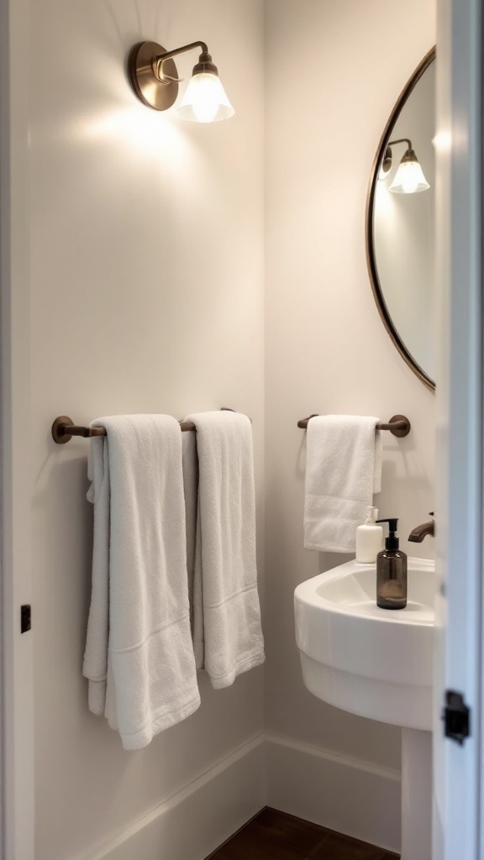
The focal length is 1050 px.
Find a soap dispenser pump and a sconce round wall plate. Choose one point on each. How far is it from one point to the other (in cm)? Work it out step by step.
Soap dispenser pump: pixel (391, 571), depth ≈ 185.7 cm
Sconce round wall plate: pixel (149, 76), depth ≈ 192.3 cm
Offset in the image plane ≈ 99.3 cm
Depth offset = 192.3 − 185.7 = 6.6 cm
Total distance = √(offset in the image plane² + depth offset²) = √(99.3² + 6.6²) = 99.5 cm
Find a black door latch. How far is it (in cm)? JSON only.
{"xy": [455, 717], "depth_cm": 126.3}
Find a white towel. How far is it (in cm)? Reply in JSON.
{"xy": [139, 580], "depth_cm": 178.0}
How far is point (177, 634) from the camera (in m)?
1.878
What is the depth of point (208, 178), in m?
2.123
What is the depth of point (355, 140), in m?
2.160
